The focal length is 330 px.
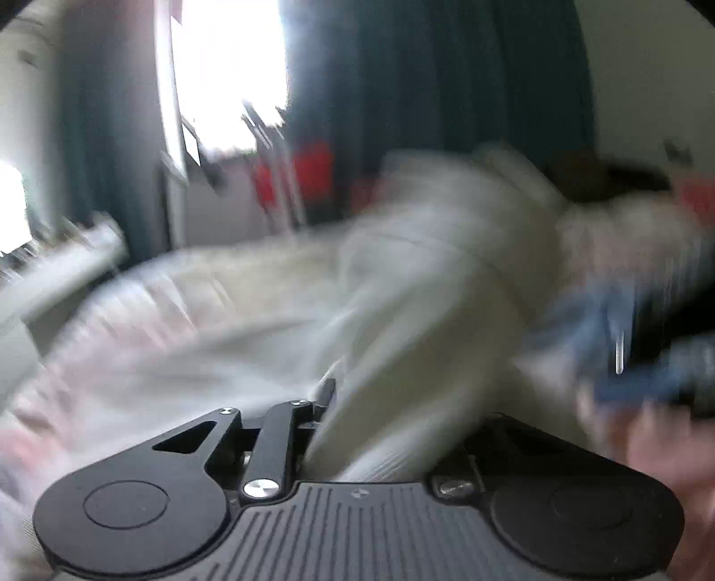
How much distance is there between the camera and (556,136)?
1.328m

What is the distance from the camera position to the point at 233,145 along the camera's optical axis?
1505 mm

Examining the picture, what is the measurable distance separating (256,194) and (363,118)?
63.1 cm

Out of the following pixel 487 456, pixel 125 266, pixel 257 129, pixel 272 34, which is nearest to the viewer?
pixel 487 456

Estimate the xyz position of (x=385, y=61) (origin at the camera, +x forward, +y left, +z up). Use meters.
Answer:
(1.237, -0.110, 1.107)

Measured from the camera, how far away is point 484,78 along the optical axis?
1.250m

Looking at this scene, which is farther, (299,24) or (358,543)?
(299,24)

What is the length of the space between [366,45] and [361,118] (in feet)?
1.244

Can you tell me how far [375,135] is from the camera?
1.395 m

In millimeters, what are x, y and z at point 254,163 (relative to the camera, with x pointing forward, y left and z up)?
(1050, 371, 486)

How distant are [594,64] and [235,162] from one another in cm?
200.6

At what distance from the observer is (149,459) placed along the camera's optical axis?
61mm

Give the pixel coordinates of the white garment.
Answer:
(429, 277)

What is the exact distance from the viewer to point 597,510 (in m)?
0.042

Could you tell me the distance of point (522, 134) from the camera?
1351mm

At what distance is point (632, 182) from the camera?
1.071 metres

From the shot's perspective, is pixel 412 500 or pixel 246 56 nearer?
pixel 412 500

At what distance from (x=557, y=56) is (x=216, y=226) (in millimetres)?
2042
